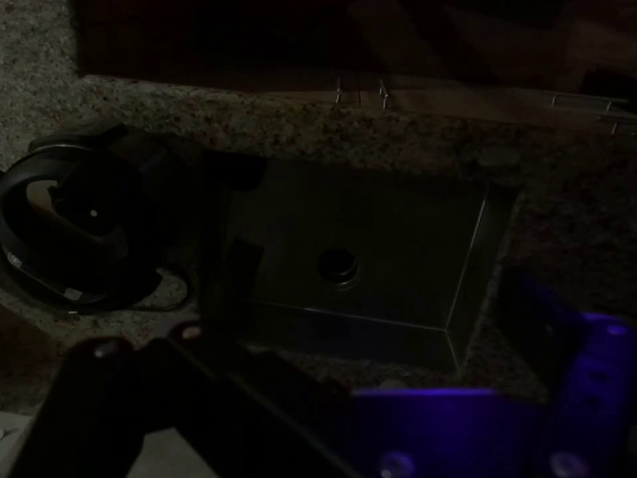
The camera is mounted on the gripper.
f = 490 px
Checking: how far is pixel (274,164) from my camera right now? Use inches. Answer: 37.3 inches
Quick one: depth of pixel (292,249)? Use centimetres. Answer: 104.3 centimetres
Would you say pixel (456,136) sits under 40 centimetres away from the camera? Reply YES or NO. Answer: NO
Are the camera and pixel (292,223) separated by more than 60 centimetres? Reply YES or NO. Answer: YES
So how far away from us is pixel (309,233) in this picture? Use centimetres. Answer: 102.3 centimetres
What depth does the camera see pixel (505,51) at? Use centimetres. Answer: 147.4 centimetres
